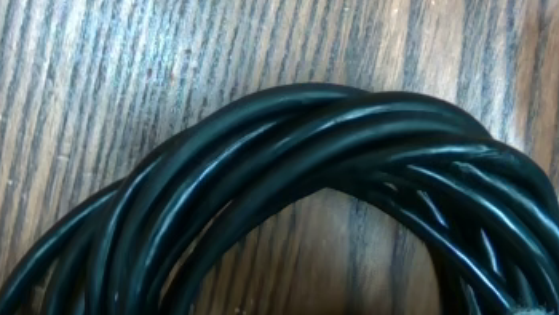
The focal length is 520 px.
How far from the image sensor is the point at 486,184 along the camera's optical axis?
98 millimetres

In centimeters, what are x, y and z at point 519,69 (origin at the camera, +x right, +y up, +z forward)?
(5.2, 1.9, 11.5)

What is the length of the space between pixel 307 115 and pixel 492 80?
0.145 feet

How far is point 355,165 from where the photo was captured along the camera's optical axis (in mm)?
97

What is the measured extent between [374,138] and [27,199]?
7.2 centimetres

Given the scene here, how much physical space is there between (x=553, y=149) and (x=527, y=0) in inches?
1.28

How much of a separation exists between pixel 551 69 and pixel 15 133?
115 millimetres

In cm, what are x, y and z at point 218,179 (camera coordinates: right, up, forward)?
(-1.2, -0.4, 9.8)

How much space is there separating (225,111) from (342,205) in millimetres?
34

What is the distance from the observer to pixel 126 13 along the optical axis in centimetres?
10.6

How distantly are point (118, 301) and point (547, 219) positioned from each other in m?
0.08

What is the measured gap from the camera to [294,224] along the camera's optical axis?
0.368ft

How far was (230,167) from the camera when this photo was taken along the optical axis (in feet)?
0.32

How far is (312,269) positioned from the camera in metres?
0.11

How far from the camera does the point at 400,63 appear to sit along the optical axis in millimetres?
112

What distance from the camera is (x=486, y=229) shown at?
4.04 inches

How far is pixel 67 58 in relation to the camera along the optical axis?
0.11 meters

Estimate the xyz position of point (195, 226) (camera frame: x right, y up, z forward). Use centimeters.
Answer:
(-1.6, -1.3, 9.8)
